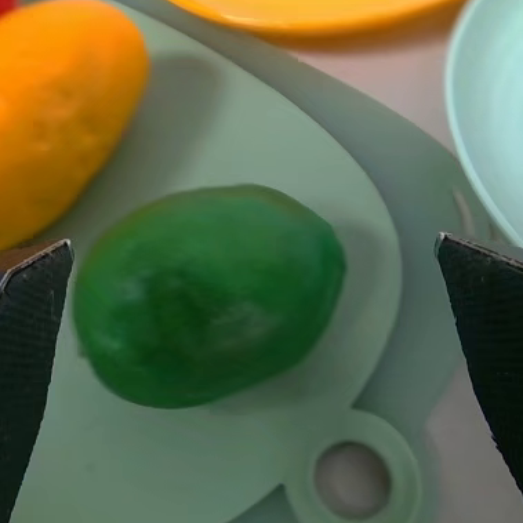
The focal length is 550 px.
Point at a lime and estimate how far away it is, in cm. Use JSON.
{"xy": [206, 295], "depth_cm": 12.1}
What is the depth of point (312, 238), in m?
0.132
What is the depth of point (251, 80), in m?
0.206
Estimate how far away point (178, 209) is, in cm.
13.4
